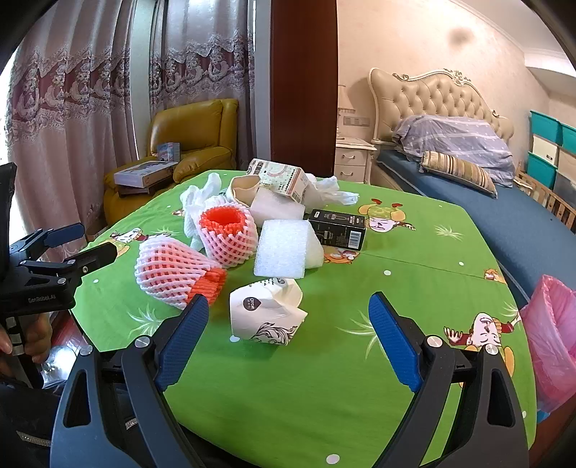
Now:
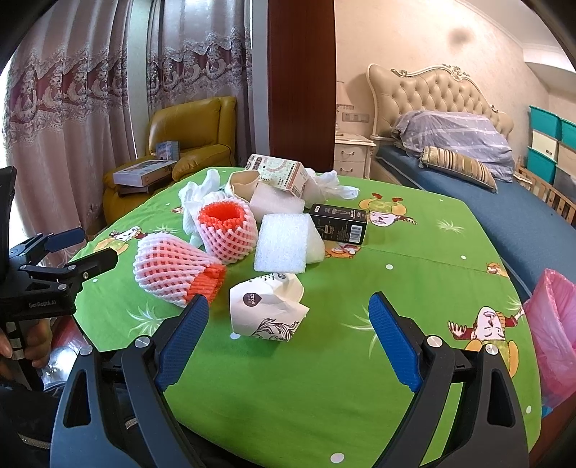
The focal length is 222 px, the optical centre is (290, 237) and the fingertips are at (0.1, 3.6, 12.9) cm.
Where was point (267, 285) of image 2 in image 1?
[266, 290]
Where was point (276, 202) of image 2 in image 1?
[276, 207]
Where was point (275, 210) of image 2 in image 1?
[275, 216]
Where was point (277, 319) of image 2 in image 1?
[275, 323]
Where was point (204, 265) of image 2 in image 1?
[205, 268]
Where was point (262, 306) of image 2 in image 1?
[262, 310]
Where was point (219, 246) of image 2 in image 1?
[219, 250]
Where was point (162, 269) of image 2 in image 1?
[163, 272]
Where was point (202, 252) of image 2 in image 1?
[203, 256]
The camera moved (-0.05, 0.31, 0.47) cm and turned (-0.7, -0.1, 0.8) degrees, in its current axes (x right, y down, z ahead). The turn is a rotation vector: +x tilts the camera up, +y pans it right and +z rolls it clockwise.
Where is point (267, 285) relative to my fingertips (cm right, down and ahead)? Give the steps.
Same point in image 1: (266, 290)
Lens distortion: small
Corrected for the turn = (266, 290) rotated by (0.7, 0.1, -0.8) degrees = (267, 287)
Shift in y = 287 - 285 = 2 px, too small to triangulate
Estimated depth ≈ 18.7 cm
Right of the camera = (x - centre x) · depth / focal length = (267 - 290) · 18.7 / 222 = -1.9 cm
Down from the camera = (y - centre y) · depth / focal length = (285 - 237) · 18.7 / 222 = 4.0 cm
From the fingertips = (right, down, depth) - fingertips = (-1.9, 4.0, 18.7) - (0.1, 3.6, 12.9) = (-2.0, 0.4, 5.8) cm
Would closing now pinch that exact spot? no
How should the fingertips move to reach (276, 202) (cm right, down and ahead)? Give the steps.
Same point in image 1: (276, 207)
Lens distortion: small
Corrected for the turn = (276, 207) rotated by (0.7, 0.1, -0.8) degrees = (276, 204)
Shift in y = 204 - 202 = 2 px, too small to triangulate
Estimated depth ≈ 32.4 cm
Right of the camera ≈ -2.0 cm
Down from the camera ≈ -5.3 cm
From the fingertips = (right, down, depth) - fingertips = (-2.0, -5.3, 32.4) - (0.1, 3.6, 12.9) = (-2.1, -8.9, 19.5) cm
Would closing now pinch that exact spot? no
